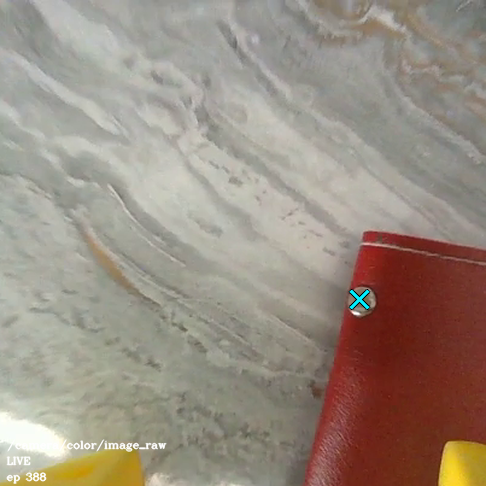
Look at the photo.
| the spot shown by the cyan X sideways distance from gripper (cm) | right 1.5 |
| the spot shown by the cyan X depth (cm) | 10.5 |
